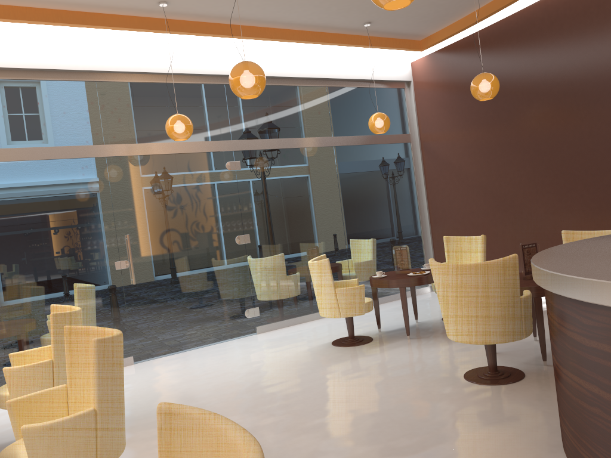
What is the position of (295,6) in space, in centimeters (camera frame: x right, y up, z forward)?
(-12, 265, 632)

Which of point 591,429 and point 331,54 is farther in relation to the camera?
point 331,54

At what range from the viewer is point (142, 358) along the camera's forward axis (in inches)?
252

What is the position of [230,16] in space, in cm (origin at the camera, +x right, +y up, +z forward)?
(-91, 256, 636)

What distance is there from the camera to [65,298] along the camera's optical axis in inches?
236

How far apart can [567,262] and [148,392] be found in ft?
13.2

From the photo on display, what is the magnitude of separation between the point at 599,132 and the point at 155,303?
5.60 m

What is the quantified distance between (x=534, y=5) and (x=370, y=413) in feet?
18.2

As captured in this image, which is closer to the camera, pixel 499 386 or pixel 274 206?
pixel 499 386

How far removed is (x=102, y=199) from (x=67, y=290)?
3.65ft

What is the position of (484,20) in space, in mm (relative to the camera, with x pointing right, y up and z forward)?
(2476, 2879, 7306)

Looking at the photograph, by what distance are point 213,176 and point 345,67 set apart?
274cm

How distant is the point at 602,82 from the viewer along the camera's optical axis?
5.94 meters

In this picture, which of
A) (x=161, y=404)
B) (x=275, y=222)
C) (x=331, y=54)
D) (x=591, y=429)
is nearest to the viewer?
(x=161, y=404)

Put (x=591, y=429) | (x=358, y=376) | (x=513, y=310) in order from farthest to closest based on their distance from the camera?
(x=358, y=376) > (x=513, y=310) > (x=591, y=429)

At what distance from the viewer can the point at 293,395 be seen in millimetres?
4501

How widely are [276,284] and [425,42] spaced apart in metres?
4.36

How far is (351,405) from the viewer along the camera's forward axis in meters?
4.10

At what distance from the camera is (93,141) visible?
622 cm

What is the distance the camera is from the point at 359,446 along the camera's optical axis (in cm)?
336

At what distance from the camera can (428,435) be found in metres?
3.39

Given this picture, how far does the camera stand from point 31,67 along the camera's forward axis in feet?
19.2

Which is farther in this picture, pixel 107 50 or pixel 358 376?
pixel 107 50
